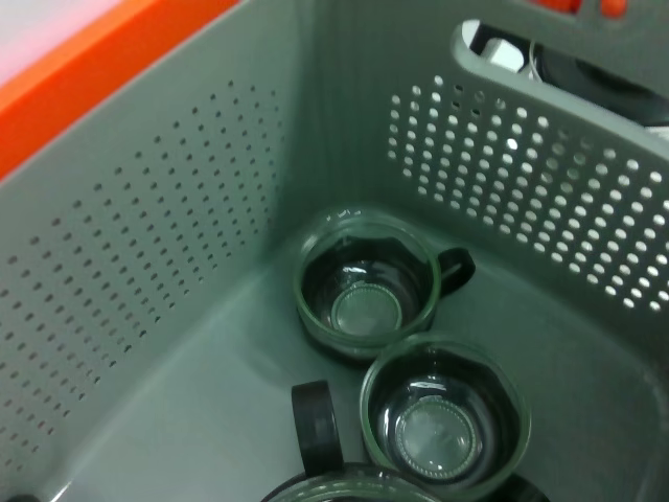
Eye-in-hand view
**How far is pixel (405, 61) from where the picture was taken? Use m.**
0.288

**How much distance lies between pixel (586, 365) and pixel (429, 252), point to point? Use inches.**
4.0

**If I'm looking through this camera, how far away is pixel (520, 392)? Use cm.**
30.2

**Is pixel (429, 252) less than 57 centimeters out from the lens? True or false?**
True.

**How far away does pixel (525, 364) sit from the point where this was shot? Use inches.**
13.4

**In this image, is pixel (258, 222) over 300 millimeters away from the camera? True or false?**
True.

